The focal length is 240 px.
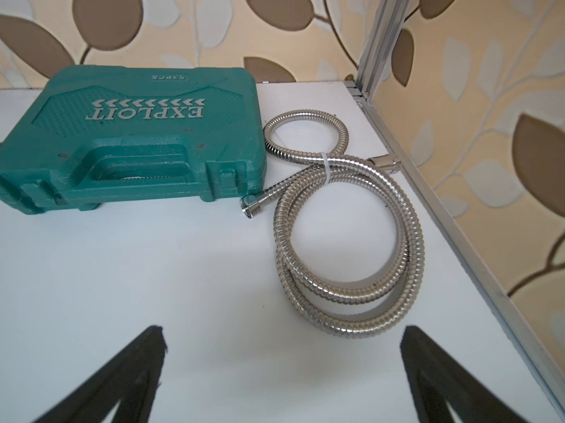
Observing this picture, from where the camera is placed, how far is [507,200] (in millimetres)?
251

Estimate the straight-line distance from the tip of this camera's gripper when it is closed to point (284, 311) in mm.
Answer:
119

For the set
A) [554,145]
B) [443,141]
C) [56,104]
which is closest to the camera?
[554,145]

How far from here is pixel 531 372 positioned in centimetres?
21.4

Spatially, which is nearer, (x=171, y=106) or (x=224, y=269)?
(x=224, y=269)

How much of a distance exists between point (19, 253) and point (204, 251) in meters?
0.169

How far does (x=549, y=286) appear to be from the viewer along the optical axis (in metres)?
0.217

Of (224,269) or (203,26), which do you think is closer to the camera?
(224,269)

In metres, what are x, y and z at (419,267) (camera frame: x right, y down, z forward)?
(0.135, 0.052, 0.236)

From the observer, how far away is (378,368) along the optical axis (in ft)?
0.639

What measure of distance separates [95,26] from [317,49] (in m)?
0.354

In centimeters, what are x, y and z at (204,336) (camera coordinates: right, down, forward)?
(-6.4, 9.6, 19.5)

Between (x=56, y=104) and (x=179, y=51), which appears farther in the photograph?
(x=179, y=51)

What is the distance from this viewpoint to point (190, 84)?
30.6cm

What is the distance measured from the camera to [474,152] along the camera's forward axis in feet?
0.933

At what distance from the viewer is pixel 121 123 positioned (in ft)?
0.834

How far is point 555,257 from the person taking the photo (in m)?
0.216

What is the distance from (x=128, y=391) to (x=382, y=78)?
50.5 cm

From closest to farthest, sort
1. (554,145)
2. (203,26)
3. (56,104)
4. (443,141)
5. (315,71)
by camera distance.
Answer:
(554,145) < (56,104) < (443,141) < (203,26) < (315,71)

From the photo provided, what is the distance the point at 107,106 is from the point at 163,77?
0.261 ft

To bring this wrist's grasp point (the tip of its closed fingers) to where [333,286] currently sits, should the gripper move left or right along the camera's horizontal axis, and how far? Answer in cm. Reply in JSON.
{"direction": "right", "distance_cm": 4.6}

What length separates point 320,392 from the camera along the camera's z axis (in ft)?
0.597

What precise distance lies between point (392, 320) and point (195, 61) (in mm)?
464

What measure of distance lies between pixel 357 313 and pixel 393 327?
0.033 meters

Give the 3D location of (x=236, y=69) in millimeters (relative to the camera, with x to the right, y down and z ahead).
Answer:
(-67, -192, 341)

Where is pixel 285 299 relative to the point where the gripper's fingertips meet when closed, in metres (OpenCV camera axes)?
(0.004, 0.024, 0.120)

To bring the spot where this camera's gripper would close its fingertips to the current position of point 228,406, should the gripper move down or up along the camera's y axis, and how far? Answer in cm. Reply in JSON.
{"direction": "down", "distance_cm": 8.2}
